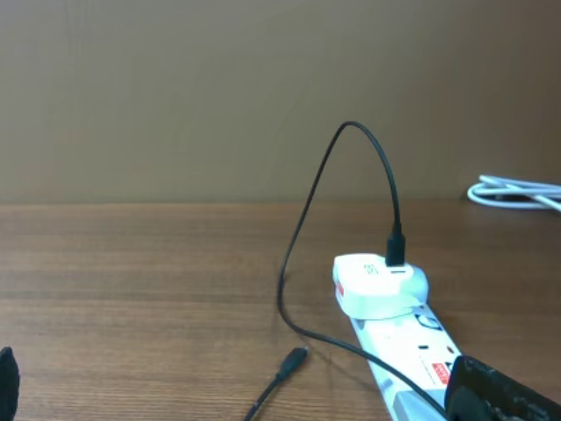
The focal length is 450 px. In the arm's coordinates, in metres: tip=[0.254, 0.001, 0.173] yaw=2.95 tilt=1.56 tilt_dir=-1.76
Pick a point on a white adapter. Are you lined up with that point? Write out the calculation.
White adapter: at (381, 292)
Spot straight below the gripper: below the image
Error right in the image: about 0.111 m
Error up in the image: about 0.212 m
Image right, in the arm's axes = (cos(yaw), sin(yaw)) = (cos(2.95), sin(2.95)) = (-0.982, 0.190)
Image up, in the arm's axes = (-sin(yaw), cos(yaw)) = (-0.190, -0.982)
Move = error right * image right + error up * image up = 0.111 * (-0.982, 0.190) + 0.212 * (-0.190, -0.982) = (-0.149, -0.187) m
New position = tip + move = (0.254, 0.001) + (-0.149, -0.187) = (0.105, -0.186) m
Length of the move = sqrt((-0.149)^2 + (-0.187)^2) = 0.239 m
Lined up (within 0.02 m)? 0.239 >= 0.02, so no
